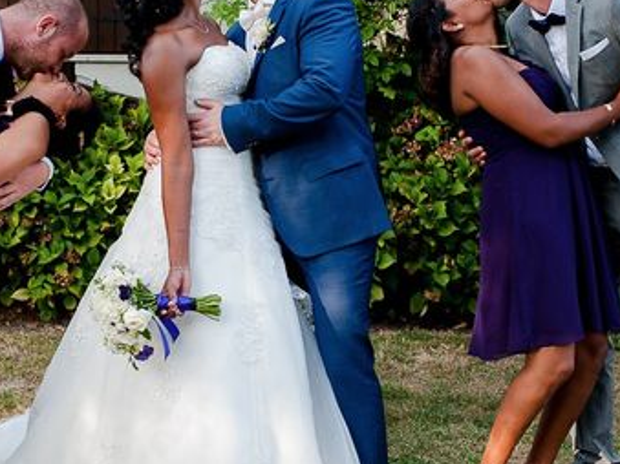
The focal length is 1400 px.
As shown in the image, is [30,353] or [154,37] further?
[30,353]

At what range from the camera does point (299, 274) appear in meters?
4.45

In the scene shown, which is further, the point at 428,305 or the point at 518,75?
the point at 428,305

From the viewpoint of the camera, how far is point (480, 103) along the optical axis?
14.1 ft

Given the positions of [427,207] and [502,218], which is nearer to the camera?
[502,218]

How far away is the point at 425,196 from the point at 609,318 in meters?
2.61

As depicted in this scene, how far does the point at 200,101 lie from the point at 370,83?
2.91 m

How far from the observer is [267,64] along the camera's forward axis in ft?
14.1

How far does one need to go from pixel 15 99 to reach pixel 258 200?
2.67ft

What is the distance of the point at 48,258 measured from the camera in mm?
7050

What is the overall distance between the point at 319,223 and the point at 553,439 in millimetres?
1073

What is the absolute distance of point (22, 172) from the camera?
4.26m

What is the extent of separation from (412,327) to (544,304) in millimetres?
3100

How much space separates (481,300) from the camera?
4476 mm

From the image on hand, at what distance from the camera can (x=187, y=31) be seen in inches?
165

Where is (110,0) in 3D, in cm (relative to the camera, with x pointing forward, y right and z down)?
(789, -113, -131)

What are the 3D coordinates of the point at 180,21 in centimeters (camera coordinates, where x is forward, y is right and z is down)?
(418, -39, -63)

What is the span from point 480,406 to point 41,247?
245 cm

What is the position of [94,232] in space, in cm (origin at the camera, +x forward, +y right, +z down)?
(709, -109, 0)

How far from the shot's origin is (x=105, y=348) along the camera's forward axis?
14.0 ft

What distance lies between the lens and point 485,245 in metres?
4.47
